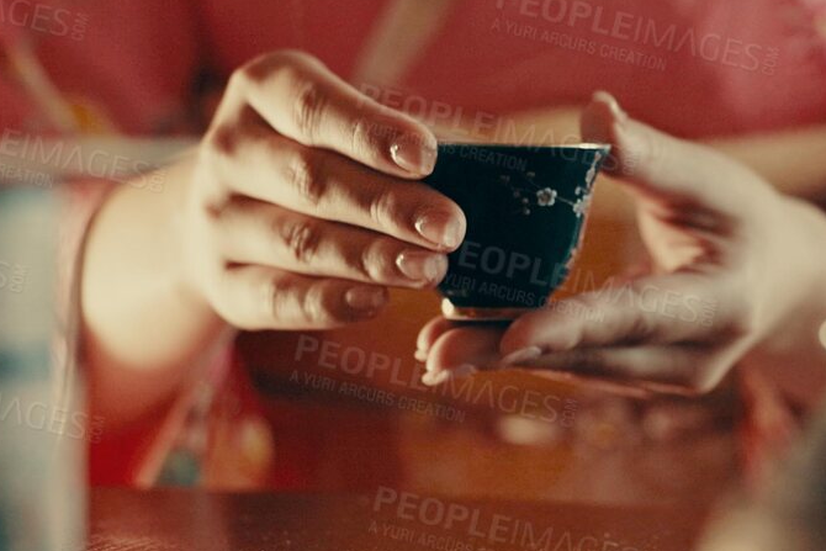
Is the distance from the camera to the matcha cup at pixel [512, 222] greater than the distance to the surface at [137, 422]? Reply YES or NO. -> NO
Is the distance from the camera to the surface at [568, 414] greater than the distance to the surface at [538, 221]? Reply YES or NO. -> YES
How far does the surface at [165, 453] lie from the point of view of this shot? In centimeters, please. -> approx. 77.2 centimeters
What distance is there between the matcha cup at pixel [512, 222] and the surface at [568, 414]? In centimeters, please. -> approx. 26.7 centimeters
